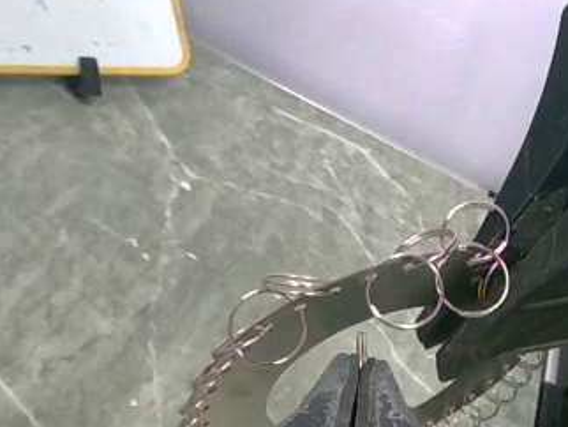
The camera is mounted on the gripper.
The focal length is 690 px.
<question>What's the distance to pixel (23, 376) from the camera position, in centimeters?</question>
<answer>Roughly 40.5 cm from the viewpoint.</answer>
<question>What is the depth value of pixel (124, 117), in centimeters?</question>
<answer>I'd say 60.4 cm.</answer>
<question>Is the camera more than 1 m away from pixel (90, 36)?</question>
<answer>nope</answer>
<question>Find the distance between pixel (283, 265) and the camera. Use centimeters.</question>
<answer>Depth: 52.7 cm.</answer>
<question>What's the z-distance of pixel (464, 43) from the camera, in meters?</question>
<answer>Estimated at 0.680 m.</answer>
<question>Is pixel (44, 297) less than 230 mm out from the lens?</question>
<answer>nope</answer>
